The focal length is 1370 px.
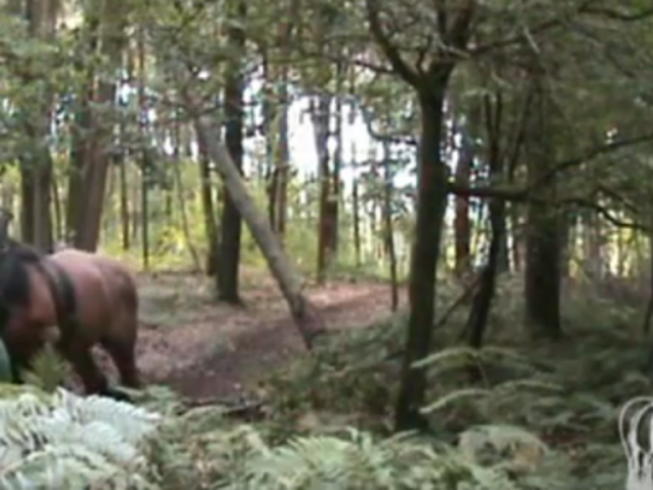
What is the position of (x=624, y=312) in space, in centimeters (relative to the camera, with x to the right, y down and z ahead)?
(161, 37, 757)

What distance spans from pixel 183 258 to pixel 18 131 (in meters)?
10.5

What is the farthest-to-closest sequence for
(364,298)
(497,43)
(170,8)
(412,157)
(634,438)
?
(364,298), (412,157), (170,8), (497,43), (634,438)

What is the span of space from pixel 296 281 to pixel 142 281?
6989 millimetres

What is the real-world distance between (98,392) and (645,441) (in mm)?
3482

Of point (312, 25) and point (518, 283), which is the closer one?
point (312, 25)

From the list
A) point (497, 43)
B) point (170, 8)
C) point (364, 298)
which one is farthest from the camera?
point (364, 298)

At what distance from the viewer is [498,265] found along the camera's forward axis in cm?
734

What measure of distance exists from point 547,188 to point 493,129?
0.57m

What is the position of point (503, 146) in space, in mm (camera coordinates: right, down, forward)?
(809, -452, 6352)

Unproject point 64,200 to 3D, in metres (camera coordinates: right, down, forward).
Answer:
(-3.69, -0.63, 19.18)

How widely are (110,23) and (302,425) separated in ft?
8.39

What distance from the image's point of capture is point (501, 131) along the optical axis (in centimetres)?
636

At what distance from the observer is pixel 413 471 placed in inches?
133

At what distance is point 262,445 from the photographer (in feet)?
12.0

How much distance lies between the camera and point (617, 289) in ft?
27.8

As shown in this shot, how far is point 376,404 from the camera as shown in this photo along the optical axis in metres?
6.15

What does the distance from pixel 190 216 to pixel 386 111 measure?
470 inches

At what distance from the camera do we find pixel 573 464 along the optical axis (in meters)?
4.14

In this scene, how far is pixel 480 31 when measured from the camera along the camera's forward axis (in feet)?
17.4

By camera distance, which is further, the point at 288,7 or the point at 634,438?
the point at 288,7

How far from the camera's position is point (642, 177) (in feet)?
18.6

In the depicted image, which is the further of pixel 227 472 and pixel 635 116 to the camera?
pixel 635 116
